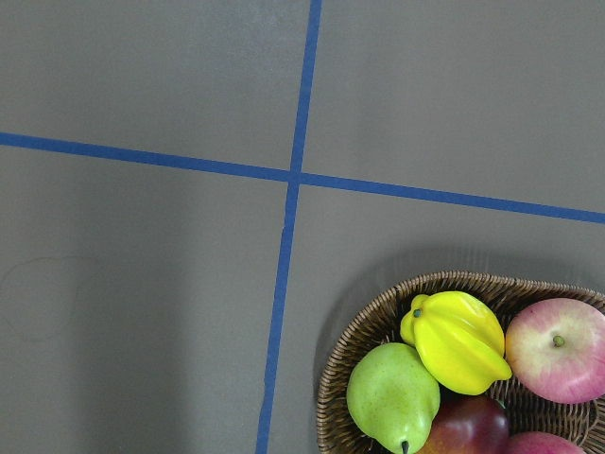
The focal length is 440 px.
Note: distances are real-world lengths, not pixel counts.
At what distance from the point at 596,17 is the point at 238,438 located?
0.52m

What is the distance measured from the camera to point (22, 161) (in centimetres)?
35.6

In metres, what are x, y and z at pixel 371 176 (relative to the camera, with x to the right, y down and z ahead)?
(0.062, -0.044, 0.391)

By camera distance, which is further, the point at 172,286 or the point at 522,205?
the point at 522,205

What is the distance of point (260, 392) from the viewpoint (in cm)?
38.2

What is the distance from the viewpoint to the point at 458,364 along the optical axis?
326 millimetres

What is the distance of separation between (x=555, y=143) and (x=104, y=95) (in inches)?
16.10

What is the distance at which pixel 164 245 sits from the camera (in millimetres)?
370

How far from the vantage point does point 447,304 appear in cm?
34.4

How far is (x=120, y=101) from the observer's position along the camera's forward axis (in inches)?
14.37

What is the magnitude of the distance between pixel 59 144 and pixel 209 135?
0.402ft

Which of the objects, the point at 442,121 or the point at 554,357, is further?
the point at 442,121

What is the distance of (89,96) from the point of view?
0.36 meters

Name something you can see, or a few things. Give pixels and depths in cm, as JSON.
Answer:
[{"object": "round brown woven wicker basket", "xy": [333, 378], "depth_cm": 35.4}]

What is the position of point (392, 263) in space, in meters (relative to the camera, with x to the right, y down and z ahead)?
(0.082, 0.035, 0.395)

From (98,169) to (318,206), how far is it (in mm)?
187

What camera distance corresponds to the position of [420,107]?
15.59 inches

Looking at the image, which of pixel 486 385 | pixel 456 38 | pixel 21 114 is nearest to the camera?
pixel 486 385
